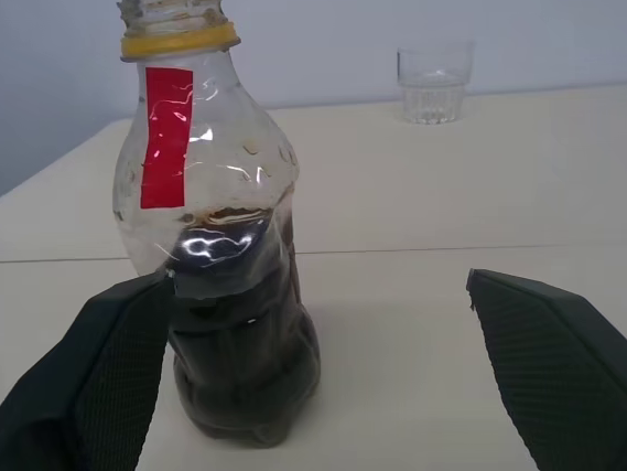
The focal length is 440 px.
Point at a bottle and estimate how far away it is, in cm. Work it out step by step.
Location: (228, 346)
Edge pixels: (118, 223), (290, 203)
Span in the image = √((290 - 118)² + (223 - 203)²) = 173 px
Actual span ≈ 5.2 cm
Depth = focal length · actual span / span in the image = 440 · 5.2 / 173 = 13.2 cm
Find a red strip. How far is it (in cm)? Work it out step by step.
Location: (170, 86)
Edge pixels: (163, 206), (170, 69)
Span in the image = √((170 - 163)² + (206 - 69)²) = 137 px
Actual span ≈ 3.7 cm
Depth = focal length · actual span / span in the image = 440 · 3.7 / 137 = 11.9 cm
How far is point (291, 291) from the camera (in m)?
0.160
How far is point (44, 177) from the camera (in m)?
0.471
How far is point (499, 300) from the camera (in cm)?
8.9
